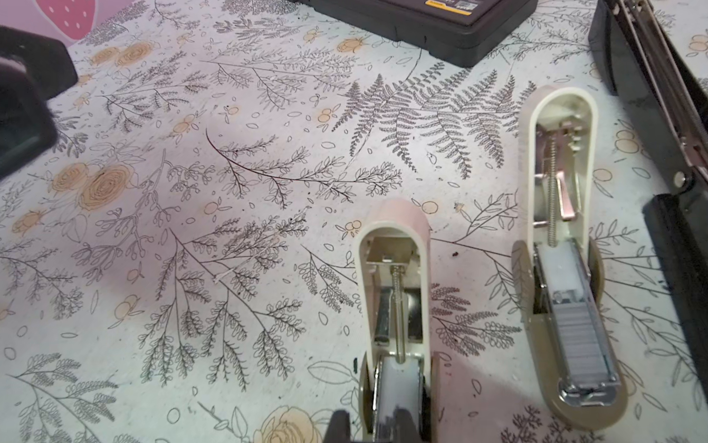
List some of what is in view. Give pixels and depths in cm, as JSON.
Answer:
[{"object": "opened cream plastic stapler", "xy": [394, 273], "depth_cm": 10.7}]

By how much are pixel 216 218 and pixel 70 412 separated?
0.11m

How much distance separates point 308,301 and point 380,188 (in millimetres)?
72

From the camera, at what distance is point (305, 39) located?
318 mm

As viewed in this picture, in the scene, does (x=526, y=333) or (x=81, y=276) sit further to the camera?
(x=81, y=276)

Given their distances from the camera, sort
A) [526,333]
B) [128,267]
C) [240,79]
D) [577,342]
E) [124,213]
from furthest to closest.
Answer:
[240,79], [124,213], [128,267], [526,333], [577,342]

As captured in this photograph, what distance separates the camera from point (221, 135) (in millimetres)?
266

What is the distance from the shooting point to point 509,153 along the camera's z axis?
0.20m

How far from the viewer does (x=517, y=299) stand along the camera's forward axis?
0.15 metres

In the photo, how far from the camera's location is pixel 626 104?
0.18 metres

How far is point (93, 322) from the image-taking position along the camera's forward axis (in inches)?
7.78

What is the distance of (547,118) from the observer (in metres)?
0.12

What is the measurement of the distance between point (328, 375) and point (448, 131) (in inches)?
5.83

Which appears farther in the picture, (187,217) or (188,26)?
(188,26)

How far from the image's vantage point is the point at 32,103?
8.0cm

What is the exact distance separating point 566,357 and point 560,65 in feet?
0.61

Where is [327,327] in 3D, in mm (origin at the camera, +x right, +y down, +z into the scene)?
(-12, 46, 165)

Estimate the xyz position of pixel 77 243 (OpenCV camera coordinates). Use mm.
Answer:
(-176, 13, 237)
